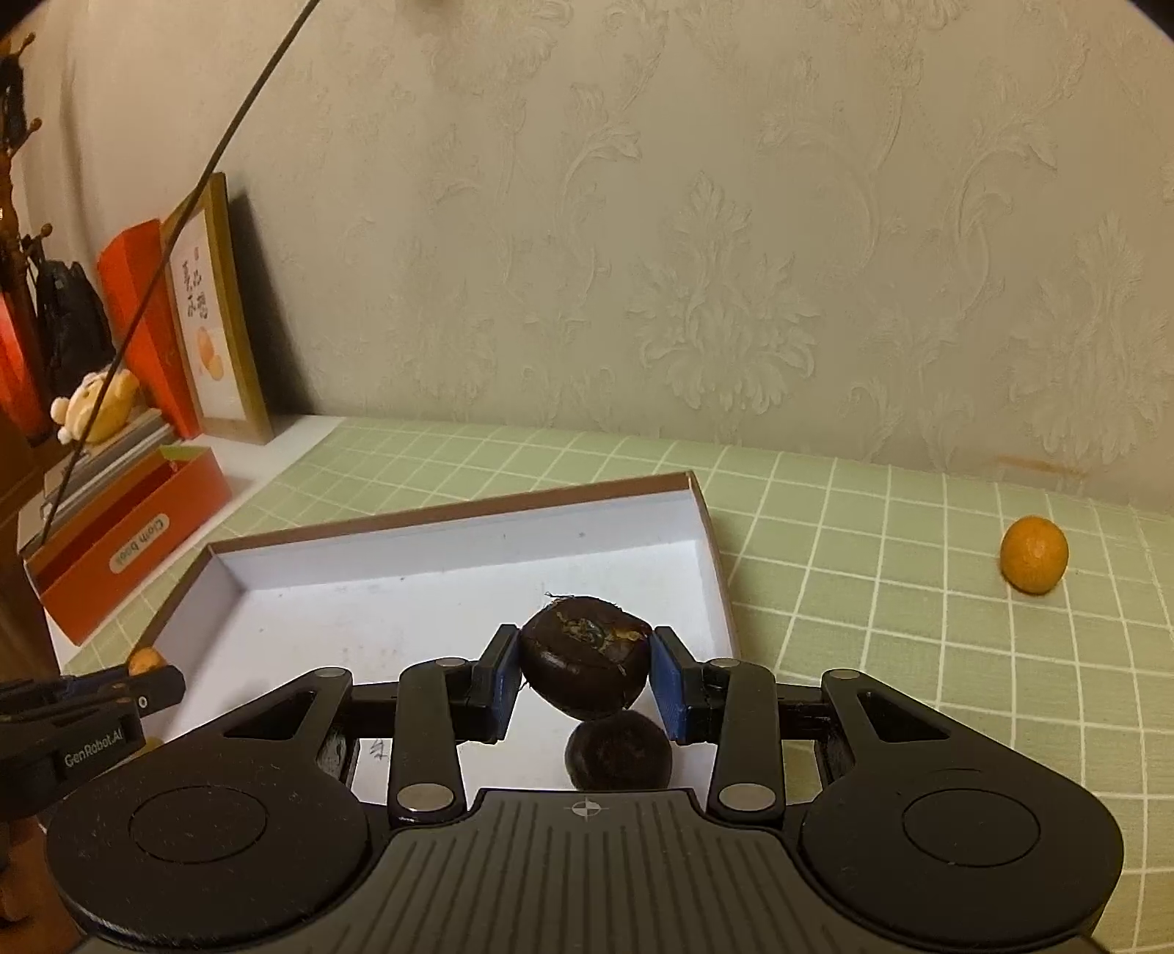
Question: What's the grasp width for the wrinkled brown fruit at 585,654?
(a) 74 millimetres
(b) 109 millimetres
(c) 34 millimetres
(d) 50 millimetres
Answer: (c)

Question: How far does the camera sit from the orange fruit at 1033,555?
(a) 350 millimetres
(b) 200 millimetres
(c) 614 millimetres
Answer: (b)

